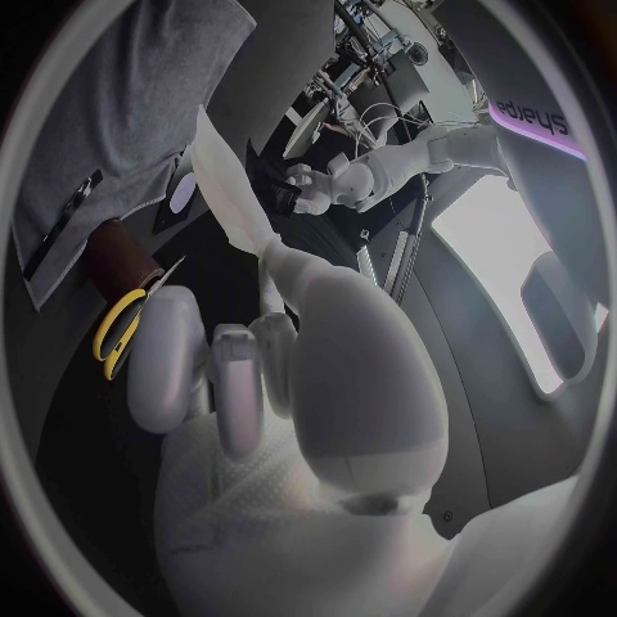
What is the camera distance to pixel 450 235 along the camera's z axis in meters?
1.41

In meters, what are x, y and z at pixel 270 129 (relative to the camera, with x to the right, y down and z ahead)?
(-0.121, -0.511, 0.482)

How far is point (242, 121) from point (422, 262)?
6.758 feet

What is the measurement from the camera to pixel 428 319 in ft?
4.86

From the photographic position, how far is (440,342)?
52.14 inches

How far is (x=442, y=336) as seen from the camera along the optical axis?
1.32m

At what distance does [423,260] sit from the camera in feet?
5.57

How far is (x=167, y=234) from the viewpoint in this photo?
13.53 inches

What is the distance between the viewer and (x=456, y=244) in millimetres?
1327

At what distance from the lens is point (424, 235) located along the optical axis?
175.0cm

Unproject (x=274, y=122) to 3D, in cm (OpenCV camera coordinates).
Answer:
(-10.4, -51.5, 46.1)

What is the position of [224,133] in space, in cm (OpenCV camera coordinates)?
(-18.2, -31.9, 29.0)

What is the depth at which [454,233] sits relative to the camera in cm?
137.4
